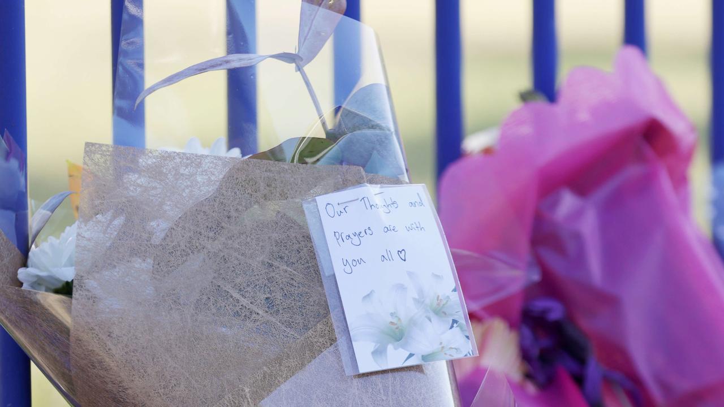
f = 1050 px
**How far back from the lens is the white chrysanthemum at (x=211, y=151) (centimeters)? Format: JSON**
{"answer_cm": 60.5}

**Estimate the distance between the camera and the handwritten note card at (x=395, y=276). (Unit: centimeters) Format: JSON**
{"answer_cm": 57.9}

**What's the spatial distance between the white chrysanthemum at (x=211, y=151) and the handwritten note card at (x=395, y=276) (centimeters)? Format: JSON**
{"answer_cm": 12.9}

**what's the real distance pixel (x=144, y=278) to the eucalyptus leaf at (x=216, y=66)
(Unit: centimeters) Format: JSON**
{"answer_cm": 13.0}

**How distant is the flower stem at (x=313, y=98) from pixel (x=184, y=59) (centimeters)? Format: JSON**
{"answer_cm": 7.9}

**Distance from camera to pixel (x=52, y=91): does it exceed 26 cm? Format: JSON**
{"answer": true}

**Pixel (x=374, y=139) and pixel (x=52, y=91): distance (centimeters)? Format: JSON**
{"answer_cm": 19.5}

